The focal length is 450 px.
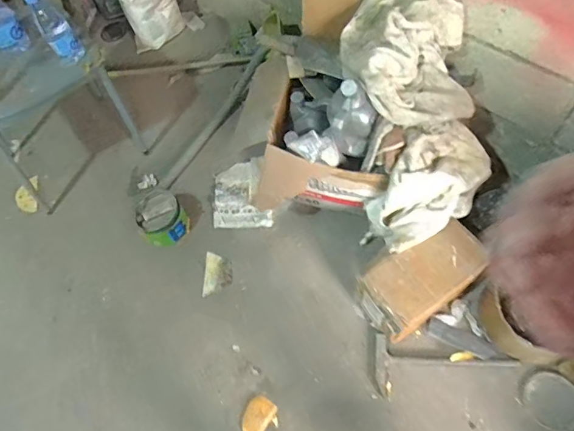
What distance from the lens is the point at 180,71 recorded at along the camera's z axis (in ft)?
5.664

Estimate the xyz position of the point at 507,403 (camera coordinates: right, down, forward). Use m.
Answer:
(0.548, 0.468, 1.122)

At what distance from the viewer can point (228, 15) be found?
1.707 meters

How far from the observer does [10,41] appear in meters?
1.217

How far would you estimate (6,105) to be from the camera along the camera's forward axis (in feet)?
3.993

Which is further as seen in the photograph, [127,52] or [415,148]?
[127,52]

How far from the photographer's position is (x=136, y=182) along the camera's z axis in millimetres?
1494

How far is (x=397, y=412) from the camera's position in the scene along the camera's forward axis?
3.754ft

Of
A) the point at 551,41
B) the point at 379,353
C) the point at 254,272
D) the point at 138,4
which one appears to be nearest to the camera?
the point at 551,41

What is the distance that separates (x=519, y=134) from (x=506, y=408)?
0.729m

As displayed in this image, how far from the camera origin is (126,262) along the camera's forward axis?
1.363 metres

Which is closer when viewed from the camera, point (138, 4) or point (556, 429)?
point (556, 429)

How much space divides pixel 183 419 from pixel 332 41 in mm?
1055

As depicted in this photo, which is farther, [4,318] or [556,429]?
[4,318]

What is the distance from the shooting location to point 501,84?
1186 mm

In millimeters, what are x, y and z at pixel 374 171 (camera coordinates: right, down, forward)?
(224, -111, 1148)

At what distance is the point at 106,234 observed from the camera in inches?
55.55

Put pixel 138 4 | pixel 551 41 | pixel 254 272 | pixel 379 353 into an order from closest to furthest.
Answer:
pixel 551 41 → pixel 379 353 → pixel 254 272 → pixel 138 4

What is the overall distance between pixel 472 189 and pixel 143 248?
95.8 cm

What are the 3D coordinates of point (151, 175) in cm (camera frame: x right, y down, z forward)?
(-45.5, -13.3, 151.0)

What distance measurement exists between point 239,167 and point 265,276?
1.268 ft

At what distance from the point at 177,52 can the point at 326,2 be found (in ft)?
2.697

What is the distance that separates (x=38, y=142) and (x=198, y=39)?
2.354 feet
